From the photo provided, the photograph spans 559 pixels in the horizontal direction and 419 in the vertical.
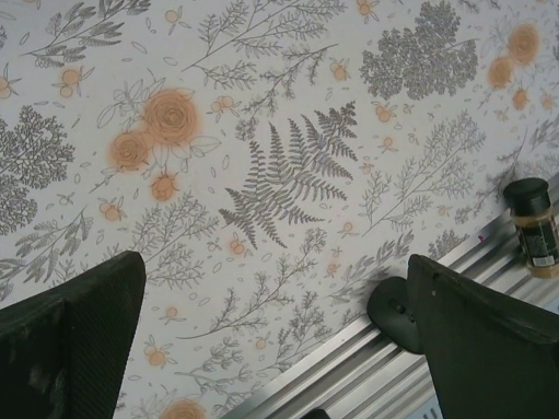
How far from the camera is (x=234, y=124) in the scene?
35.9 centimetres

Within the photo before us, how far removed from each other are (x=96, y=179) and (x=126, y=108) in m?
0.06

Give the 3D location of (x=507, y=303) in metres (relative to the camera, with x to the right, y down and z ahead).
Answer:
(0.054, 0.022, 0.101)

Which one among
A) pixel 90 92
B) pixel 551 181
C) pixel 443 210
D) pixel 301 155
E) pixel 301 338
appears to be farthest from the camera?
pixel 551 181

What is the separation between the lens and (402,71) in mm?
402

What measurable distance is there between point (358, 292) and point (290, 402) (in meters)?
0.13

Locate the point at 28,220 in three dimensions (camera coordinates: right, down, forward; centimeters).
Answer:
(-19.1, 0.8, 32.0)

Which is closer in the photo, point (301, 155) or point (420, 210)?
point (301, 155)

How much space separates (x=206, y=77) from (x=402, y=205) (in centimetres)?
22.2

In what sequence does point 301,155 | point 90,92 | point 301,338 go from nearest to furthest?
1. point 90,92
2. point 301,155
3. point 301,338

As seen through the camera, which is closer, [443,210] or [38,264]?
[38,264]

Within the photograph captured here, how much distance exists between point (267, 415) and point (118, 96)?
0.32 metres

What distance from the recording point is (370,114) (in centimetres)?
39.8

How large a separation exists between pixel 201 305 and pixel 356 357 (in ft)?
0.56

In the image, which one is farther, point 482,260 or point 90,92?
point 482,260

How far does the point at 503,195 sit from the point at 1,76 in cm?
46.7

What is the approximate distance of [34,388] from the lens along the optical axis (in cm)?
7.6

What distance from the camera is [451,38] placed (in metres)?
0.41

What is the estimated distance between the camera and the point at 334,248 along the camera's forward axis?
408mm

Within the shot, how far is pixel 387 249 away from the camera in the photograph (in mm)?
427

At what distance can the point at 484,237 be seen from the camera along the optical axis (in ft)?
1.52

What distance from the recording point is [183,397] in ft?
1.25

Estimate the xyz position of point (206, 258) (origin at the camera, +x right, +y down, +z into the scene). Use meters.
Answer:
(-0.063, 0.042, 0.369)
